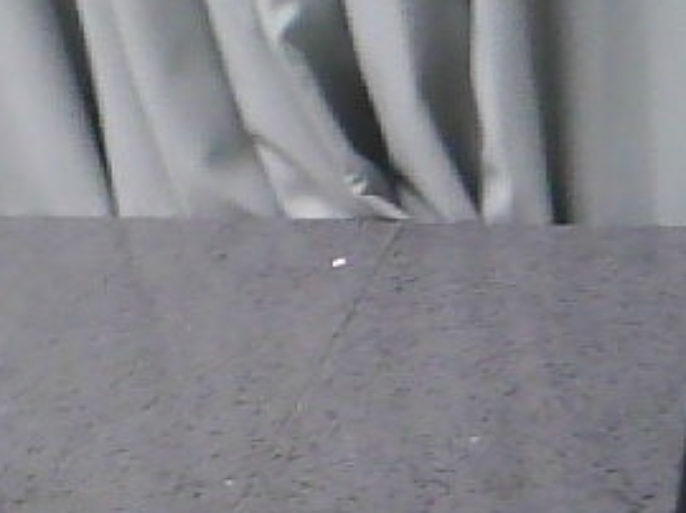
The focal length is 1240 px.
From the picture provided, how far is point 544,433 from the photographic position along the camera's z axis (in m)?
0.544

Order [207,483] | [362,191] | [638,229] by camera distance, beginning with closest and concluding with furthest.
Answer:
[207,483] < [638,229] < [362,191]

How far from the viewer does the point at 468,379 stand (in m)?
0.586

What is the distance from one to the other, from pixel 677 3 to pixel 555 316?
0.569 ft

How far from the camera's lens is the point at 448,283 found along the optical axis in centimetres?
66.1

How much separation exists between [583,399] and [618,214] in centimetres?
18.2

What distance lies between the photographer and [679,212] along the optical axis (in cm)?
69.5

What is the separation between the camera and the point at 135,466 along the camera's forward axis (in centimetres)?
57.6

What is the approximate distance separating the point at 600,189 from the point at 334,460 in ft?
0.816

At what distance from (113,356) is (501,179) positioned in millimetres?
231

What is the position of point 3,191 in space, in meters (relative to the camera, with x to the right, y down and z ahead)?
(-0.229, -0.043, 0.832)

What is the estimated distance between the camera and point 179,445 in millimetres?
583

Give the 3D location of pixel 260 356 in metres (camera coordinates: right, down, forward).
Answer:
(-0.042, 0.050, 0.634)

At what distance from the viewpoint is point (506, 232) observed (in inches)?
27.44

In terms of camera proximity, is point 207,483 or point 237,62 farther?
point 237,62

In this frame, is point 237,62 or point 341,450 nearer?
point 341,450

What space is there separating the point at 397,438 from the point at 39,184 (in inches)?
14.38

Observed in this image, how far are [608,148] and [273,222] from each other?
0.669 feet

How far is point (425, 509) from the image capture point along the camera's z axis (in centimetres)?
51.7

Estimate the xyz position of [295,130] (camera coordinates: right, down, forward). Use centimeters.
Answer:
(-2.7, -7.3, 71.6)

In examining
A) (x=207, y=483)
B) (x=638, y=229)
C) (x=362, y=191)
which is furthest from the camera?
(x=362, y=191)

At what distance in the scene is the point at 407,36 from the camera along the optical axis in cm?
64.8
